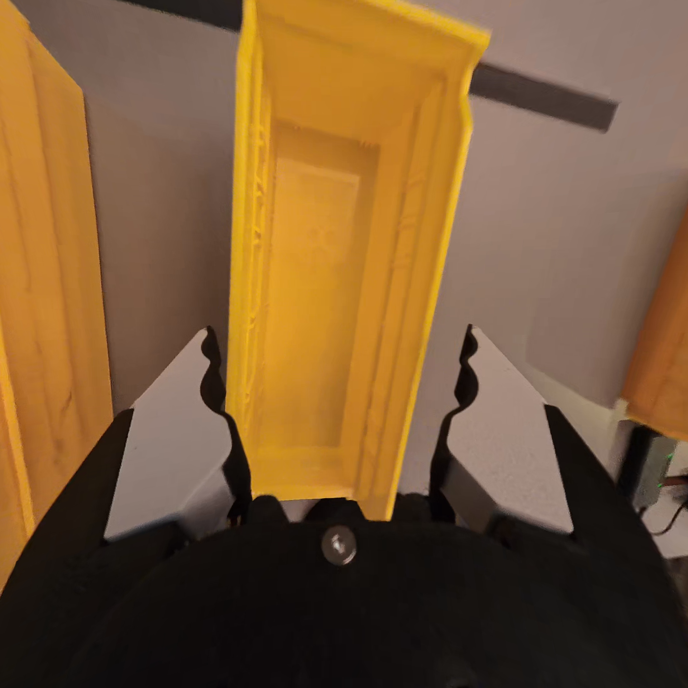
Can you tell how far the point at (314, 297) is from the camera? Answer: Along the camera's viewing axis, the point at (314, 297) is 23.3 cm out.
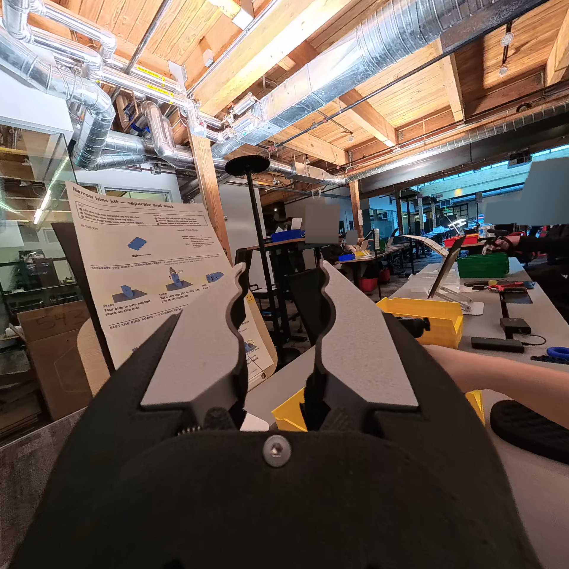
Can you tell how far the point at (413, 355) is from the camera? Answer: Along the camera's viewing axis, the point at (413, 355) is 7.5 cm out.
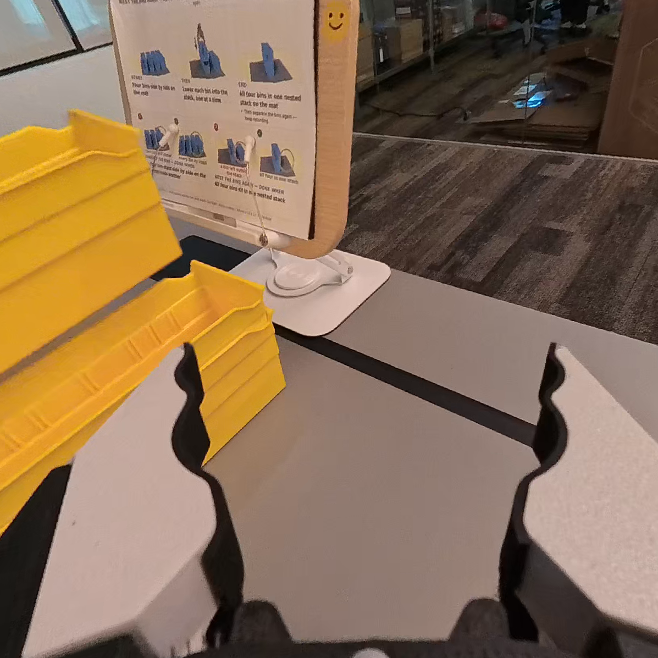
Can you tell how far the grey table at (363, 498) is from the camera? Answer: Along the camera's viewing axis, the grey table at (363, 498) is 36.3 cm out.
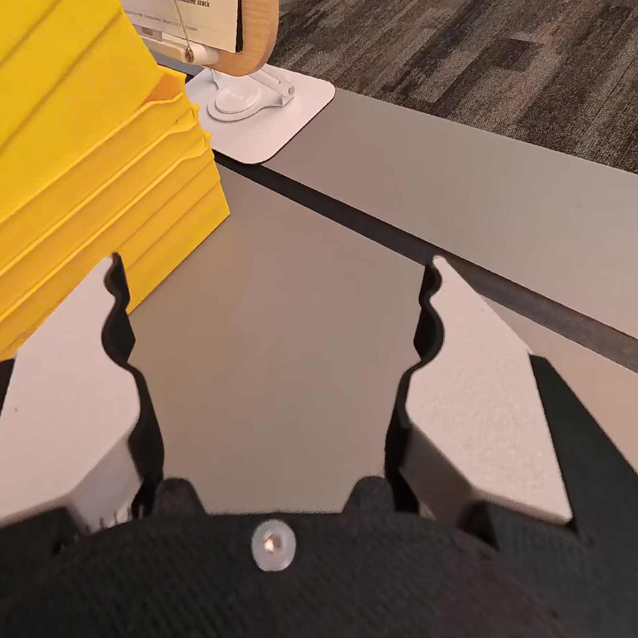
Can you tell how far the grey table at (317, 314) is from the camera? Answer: Along the camera's viewing axis, the grey table at (317, 314) is 33.5 cm out.
